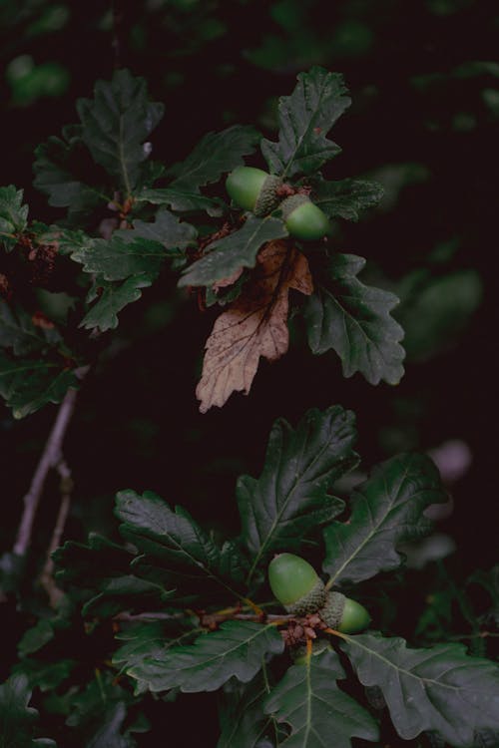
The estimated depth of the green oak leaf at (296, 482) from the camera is 48 cm.
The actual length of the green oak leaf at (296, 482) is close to 8 cm.
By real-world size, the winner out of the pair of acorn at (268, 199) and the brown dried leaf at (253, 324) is the brown dried leaf.
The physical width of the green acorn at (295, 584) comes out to 2 cm.
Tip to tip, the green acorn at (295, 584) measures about 3 cm.
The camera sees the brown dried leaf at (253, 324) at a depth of 44 cm.
